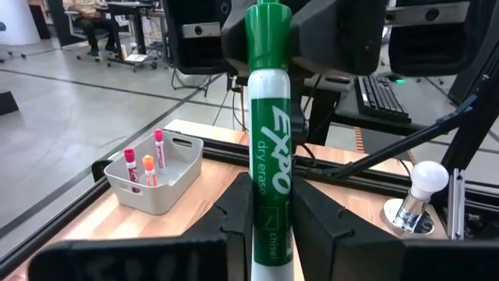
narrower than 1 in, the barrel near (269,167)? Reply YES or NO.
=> YES
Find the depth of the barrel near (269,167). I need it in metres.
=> Close to 0.094 m.
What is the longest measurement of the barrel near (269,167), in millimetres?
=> I make the barrel near (269,167) about 74 mm.
